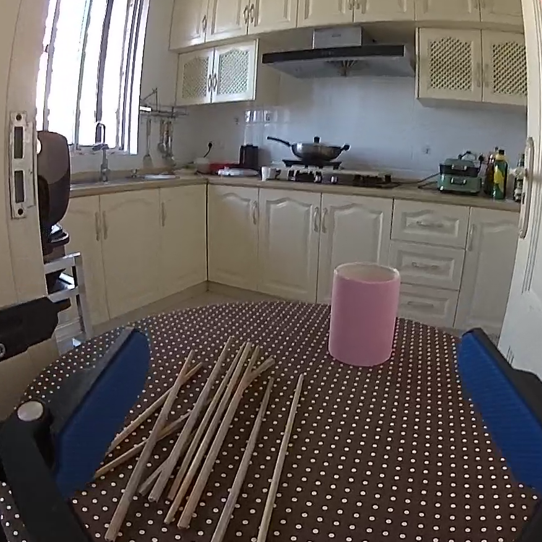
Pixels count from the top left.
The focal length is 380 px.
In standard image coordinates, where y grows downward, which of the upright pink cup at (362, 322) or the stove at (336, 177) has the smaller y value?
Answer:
The stove.
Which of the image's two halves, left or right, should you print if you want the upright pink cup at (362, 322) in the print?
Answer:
Right.
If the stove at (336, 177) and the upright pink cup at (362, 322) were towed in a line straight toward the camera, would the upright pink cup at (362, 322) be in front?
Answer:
Yes.
